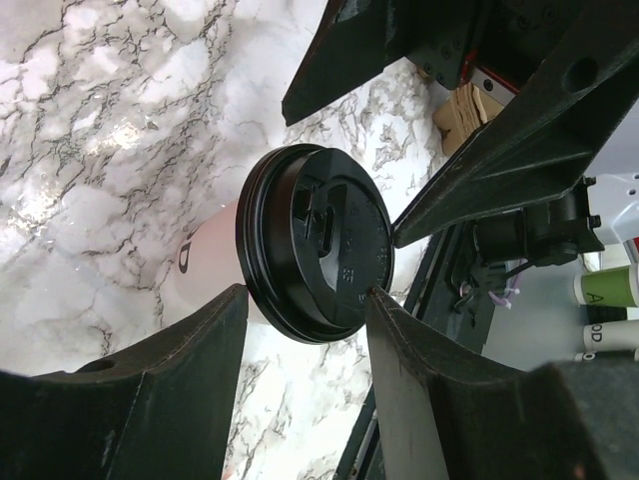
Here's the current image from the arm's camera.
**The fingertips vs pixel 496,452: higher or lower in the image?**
higher

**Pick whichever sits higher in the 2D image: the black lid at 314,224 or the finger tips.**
the black lid at 314,224

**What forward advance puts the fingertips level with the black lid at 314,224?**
about 0.027 metres

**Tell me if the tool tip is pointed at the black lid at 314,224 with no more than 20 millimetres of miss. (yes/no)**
yes

